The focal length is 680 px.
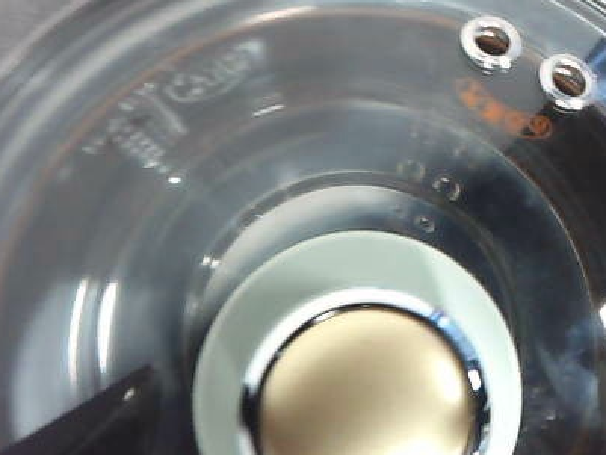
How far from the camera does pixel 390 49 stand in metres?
0.211

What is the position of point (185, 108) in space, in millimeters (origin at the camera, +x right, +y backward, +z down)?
(-37, -225, -38)

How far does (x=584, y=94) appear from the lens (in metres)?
0.174

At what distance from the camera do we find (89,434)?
0.104 m

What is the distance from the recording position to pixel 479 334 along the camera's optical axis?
0.463 ft

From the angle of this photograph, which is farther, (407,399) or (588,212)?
(588,212)

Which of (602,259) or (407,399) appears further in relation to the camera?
(602,259)

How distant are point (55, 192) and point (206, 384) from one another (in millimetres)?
88

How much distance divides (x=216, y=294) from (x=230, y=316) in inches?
5.33

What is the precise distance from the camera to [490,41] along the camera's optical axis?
18.0cm

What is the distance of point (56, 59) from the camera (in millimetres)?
187

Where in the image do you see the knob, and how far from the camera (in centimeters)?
(364, 411), 12.5 centimeters

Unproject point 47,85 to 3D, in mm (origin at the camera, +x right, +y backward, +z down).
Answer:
(-66, -190, -37)

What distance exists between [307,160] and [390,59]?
0.067m

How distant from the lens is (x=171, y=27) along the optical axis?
0.635 feet

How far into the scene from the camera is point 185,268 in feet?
0.909

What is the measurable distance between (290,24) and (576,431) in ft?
0.611

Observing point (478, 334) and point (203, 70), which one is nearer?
point (478, 334)
